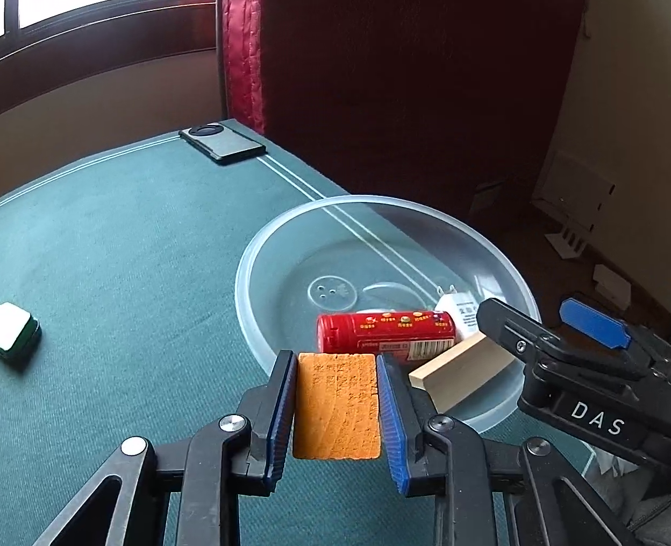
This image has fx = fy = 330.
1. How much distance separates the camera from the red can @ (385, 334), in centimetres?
19.8 cm
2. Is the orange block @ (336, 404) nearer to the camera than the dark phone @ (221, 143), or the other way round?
The orange block
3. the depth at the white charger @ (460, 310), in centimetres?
23.2 cm
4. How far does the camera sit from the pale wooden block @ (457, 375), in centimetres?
18.7 cm
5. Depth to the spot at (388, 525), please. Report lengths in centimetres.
13.9 cm
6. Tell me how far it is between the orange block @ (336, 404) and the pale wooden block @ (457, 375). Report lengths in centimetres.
11.4 cm
